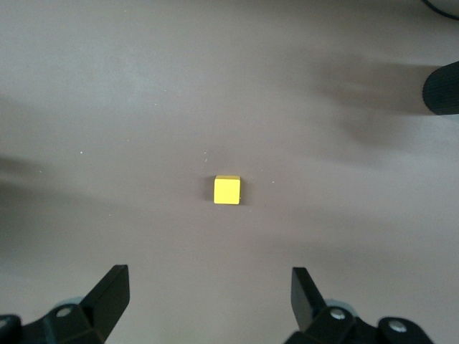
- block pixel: x=227, y=190
